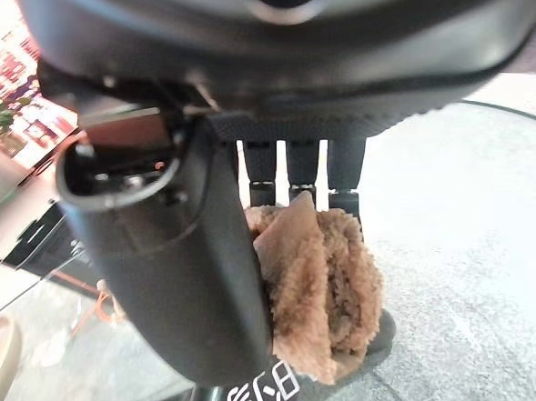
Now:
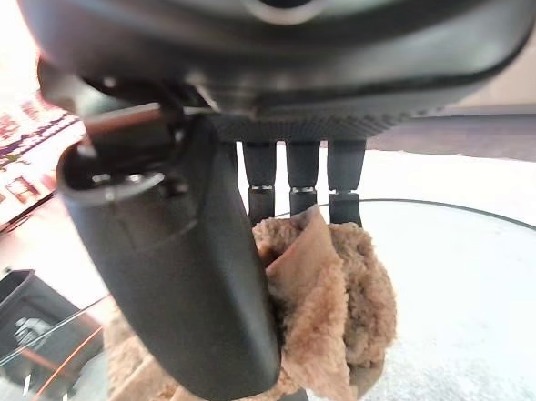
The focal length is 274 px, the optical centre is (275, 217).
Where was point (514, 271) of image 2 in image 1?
[521, 182]
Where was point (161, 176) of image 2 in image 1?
moved
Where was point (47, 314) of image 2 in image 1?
hidden
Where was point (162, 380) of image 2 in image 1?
hidden
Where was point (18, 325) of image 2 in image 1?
[72, 245]
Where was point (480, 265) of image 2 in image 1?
[489, 178]
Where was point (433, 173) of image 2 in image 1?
hidden
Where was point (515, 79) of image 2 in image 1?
out of view
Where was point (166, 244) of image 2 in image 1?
on the gripper
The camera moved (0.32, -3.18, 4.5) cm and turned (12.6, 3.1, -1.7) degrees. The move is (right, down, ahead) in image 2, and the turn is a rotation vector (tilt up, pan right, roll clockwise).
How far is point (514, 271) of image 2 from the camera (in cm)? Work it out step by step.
Match in image 1: (521, 182)
Lens distortion: small
With the camera's turn undone = (521, 182) rotated by (-12.6, -3.1, 1.7) degrees = (495, 250)
Shift in y = 250 - 271 = -21 px
Pixels from centre = 250 - 217 = 33 px
Depth = (focal length · move down - pixels from centre · move ahead) / shift = (274 · (-3.18) - 33 · 4.5) / (-21) = (-871.32 - 148.5) / (-21) = -1019.82 / (-21) = 48.6 cm
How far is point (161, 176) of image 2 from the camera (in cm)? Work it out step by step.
Match in image 1: it moved, so can't triangulate
Estimated depth ≈ 5.3 cm
